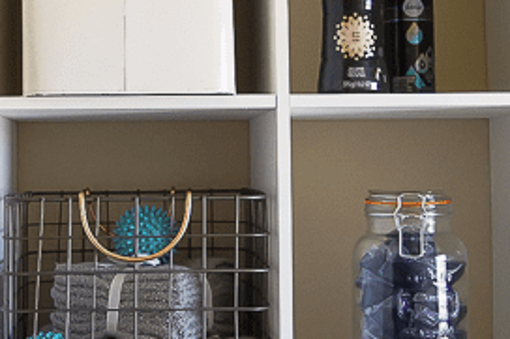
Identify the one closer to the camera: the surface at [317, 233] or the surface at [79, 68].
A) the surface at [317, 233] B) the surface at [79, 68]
B) the surface at [79, 68]
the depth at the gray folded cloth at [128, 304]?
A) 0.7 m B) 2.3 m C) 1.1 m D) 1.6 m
D) 1.6 m
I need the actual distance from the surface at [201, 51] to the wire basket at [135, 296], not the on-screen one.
0.3 m
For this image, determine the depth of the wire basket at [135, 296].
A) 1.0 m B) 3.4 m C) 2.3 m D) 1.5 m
D) 1.5 m
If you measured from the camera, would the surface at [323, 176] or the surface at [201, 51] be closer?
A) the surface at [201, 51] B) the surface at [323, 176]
A) the surface at [201, 51]
